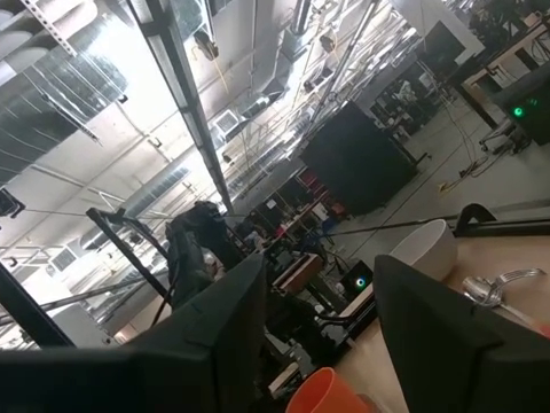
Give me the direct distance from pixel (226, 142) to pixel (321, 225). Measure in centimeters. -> 175.3
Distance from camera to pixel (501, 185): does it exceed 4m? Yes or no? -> No
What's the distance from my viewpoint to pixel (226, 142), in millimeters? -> 5188
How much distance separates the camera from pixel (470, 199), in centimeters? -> 338.0
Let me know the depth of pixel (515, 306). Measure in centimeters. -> 44.8
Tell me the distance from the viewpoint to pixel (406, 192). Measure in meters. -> 5.054
